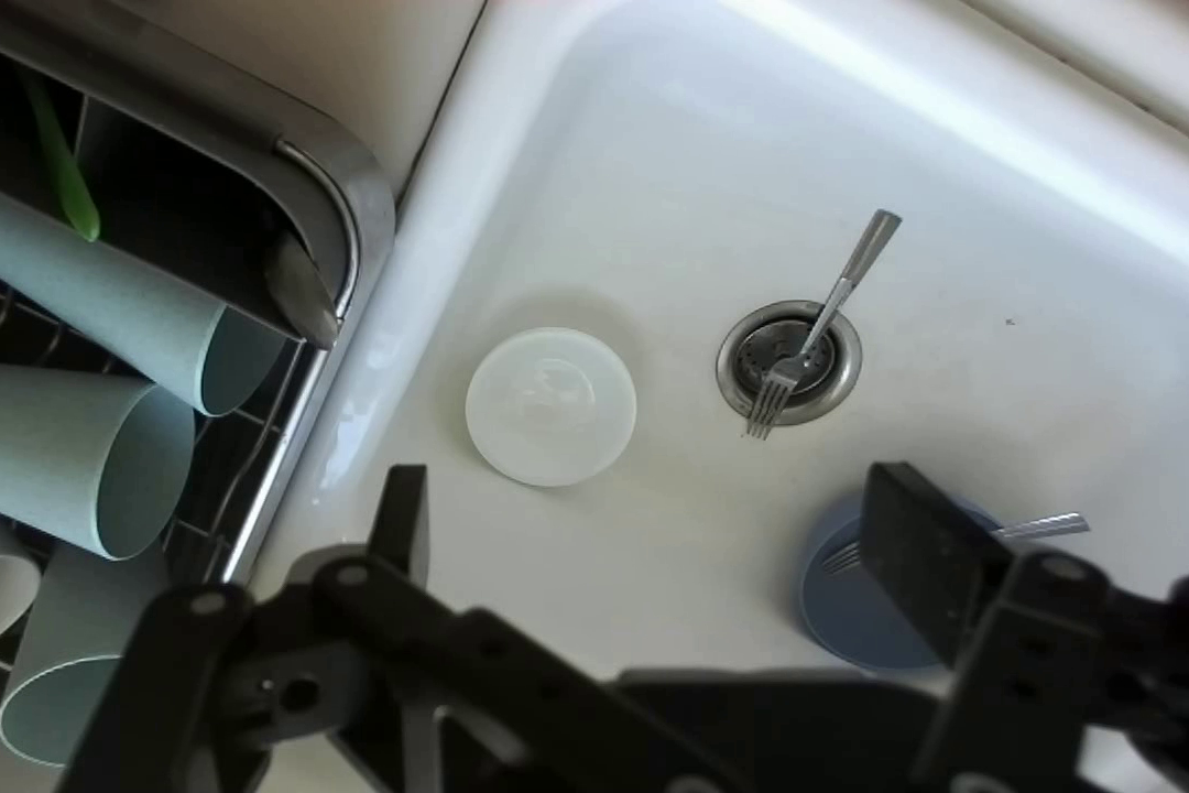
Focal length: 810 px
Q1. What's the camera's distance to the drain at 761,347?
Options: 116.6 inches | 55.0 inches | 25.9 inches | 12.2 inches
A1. 25.9 inches

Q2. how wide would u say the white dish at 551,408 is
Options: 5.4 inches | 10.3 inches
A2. 5.4 inches

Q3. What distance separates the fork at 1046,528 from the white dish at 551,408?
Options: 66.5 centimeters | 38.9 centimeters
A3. 38.9 centimeters

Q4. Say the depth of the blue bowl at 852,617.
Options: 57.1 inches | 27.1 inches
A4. 27.1 inches

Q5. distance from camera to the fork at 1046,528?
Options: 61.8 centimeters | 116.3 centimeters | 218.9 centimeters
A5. 61.8 centimeters

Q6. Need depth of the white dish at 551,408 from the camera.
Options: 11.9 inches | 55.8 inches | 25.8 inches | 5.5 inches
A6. 25.8 inches

